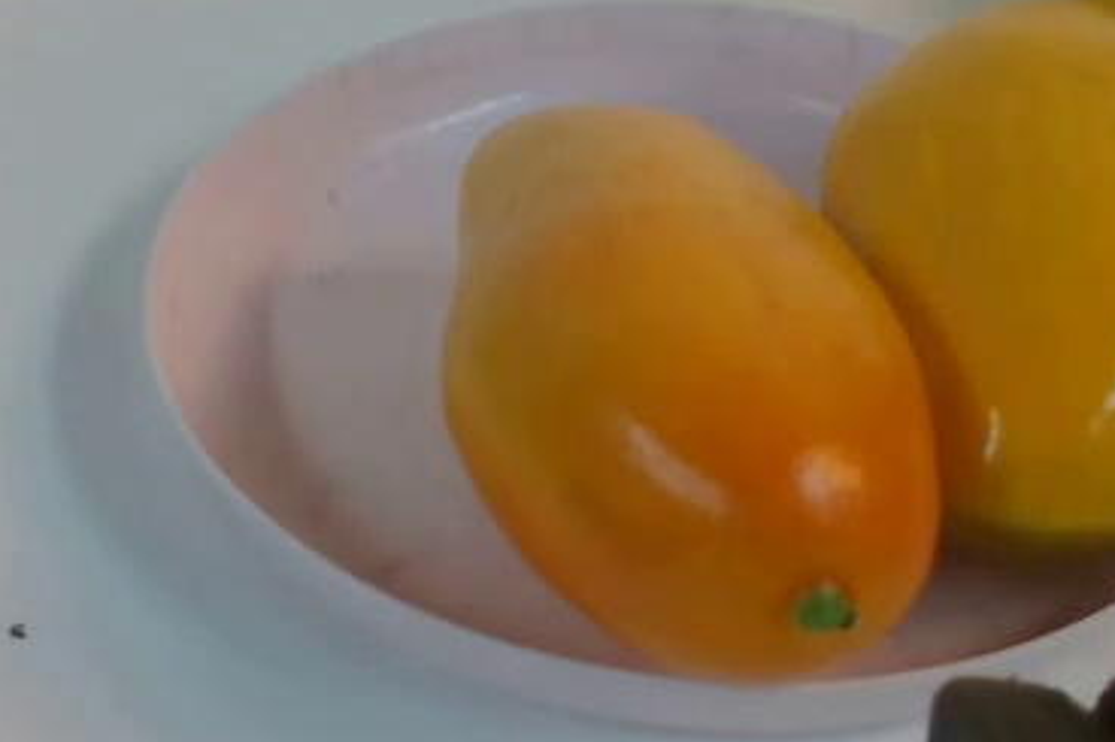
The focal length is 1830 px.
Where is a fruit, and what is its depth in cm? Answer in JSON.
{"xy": [689, 404], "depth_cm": 23.1}
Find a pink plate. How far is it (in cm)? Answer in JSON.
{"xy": [304, 252], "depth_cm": 34.5}
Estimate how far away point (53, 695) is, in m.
0.27
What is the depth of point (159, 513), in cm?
29.9
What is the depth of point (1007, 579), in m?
0.28
